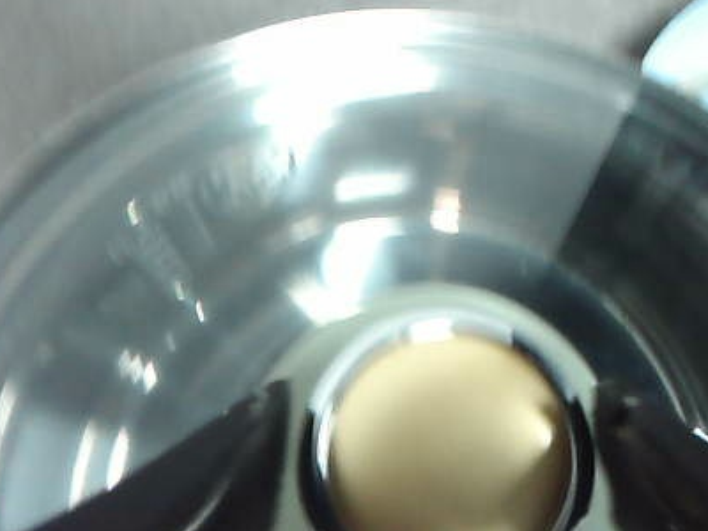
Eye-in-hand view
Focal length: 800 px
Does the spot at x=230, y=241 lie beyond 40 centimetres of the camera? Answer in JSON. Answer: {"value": false}
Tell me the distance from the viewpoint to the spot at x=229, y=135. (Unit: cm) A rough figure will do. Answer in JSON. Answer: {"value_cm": 21}
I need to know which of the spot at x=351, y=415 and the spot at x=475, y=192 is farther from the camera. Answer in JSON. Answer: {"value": "spot at x=475, y=192"}
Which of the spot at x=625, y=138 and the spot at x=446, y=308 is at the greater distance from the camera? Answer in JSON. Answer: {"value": "spot at x=625, y=138"}
